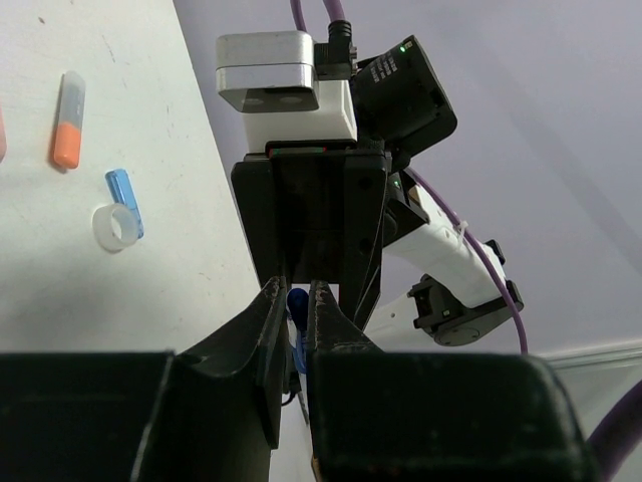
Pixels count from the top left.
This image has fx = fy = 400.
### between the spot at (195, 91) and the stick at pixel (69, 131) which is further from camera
the spot at (195, 91)

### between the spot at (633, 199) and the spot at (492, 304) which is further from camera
the spot at (633, 199)

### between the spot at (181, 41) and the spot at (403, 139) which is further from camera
the spot at (181, 41)

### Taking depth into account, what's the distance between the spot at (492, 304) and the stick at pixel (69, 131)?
49.3 cm

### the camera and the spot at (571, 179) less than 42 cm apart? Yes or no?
no

